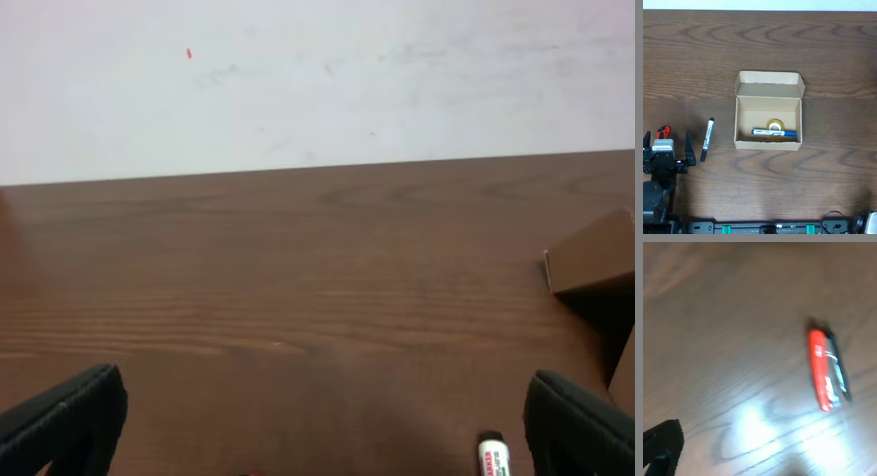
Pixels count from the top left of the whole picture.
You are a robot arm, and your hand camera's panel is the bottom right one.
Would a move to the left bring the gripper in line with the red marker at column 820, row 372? no
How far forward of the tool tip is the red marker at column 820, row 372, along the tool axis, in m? 0.147 metres
